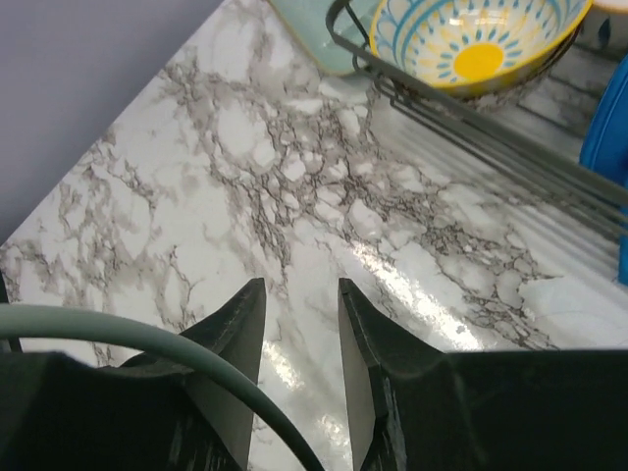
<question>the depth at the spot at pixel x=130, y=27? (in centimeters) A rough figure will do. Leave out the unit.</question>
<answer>50</answer>
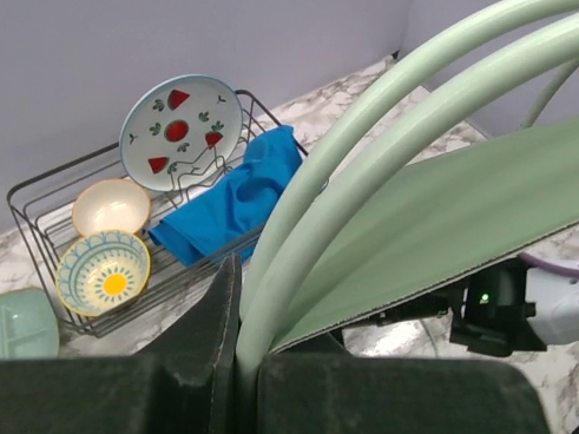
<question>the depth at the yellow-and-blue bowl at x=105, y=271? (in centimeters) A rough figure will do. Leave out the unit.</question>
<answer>64</answer>
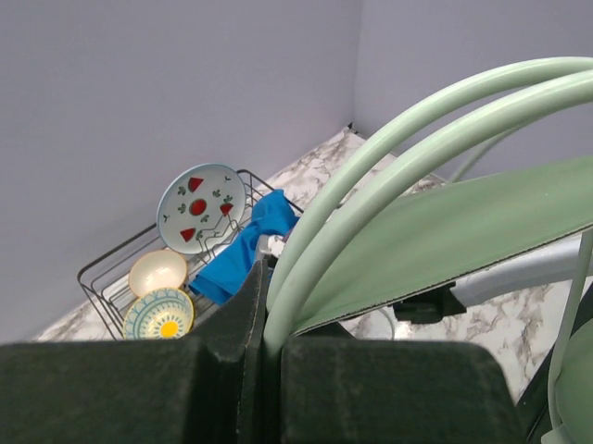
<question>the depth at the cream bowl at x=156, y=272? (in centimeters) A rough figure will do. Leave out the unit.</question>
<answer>73</answer>
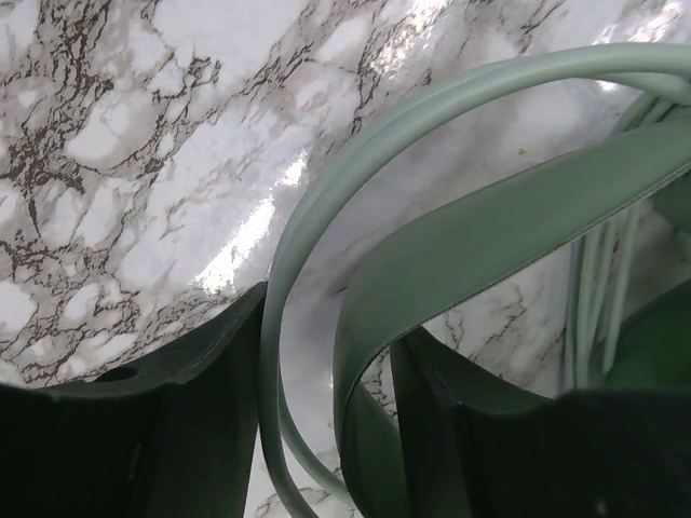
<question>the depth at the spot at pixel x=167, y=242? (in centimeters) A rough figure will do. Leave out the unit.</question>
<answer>17</answer>
